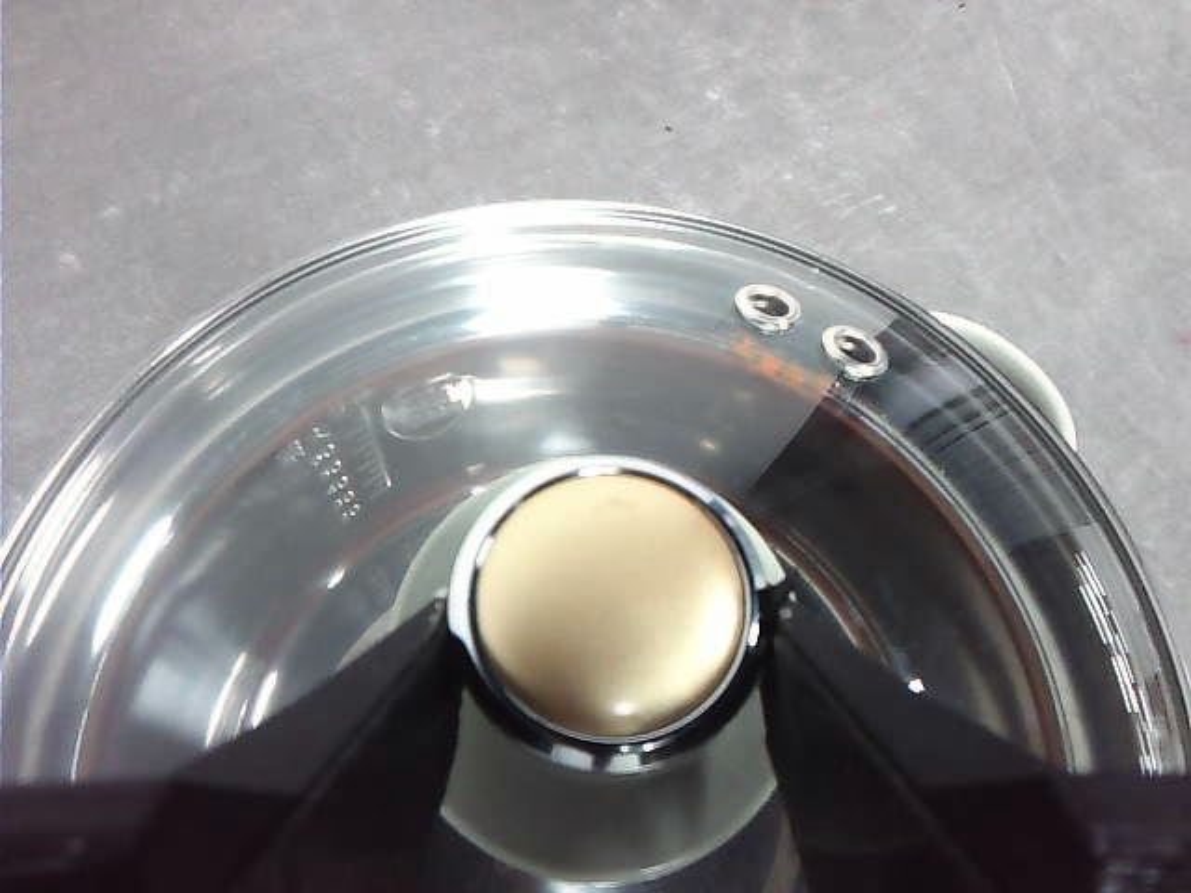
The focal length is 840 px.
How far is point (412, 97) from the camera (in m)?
0.449
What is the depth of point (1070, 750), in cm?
16.1
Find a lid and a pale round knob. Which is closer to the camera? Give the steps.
Lid: pixel (216, 547), depth ≈ 17.0 cm
Pale round knob: pixel (609, 586), depth ≈ 11.1 cm
Depths: 11.1 < 17.0
Closer: pale round knob
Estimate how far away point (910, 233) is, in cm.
43.2
